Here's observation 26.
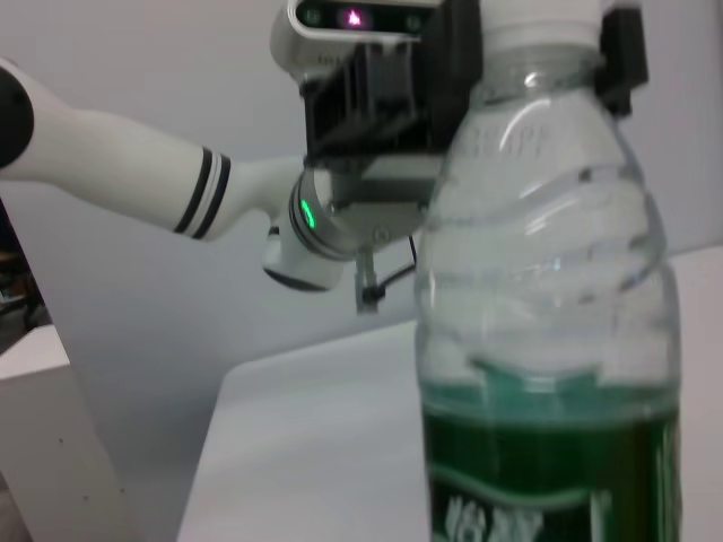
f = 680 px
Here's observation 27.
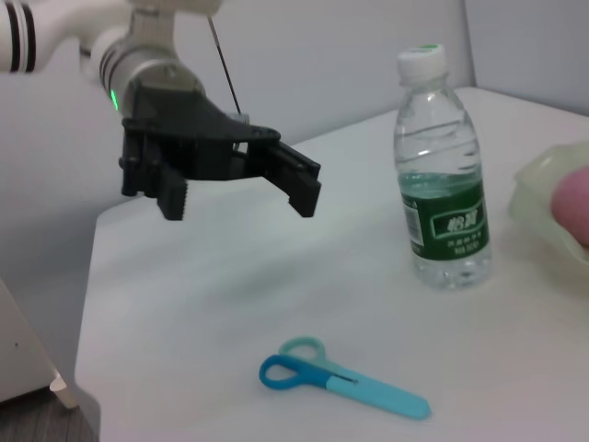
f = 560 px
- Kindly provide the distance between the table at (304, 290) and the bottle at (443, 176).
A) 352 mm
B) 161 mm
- B
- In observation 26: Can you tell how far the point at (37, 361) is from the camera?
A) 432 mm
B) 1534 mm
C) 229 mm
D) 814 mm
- B
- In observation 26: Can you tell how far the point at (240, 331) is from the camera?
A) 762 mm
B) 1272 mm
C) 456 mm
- A
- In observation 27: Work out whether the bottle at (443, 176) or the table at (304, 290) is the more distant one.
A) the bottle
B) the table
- B
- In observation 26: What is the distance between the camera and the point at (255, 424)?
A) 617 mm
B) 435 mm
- A
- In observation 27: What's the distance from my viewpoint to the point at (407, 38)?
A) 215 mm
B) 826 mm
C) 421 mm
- B
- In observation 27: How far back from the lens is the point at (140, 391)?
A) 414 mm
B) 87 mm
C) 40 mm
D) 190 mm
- A
